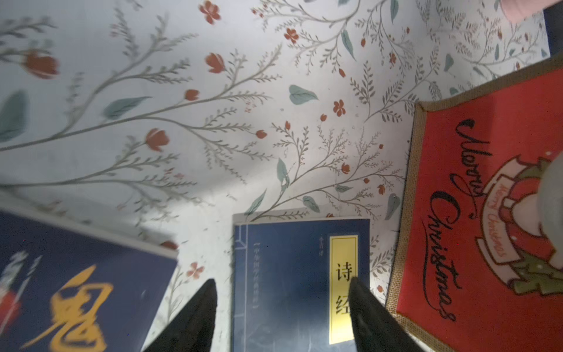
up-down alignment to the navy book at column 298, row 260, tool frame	Down by 5.4 centimetres.
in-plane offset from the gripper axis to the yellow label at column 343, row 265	Right by 6.0 centimetres / down by 7.0 centimetres.
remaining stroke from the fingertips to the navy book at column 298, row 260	6.2 centimetres.
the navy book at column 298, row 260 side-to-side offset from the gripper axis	Right by 1.5 centimetres.
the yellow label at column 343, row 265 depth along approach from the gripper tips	7.1 centimetres.
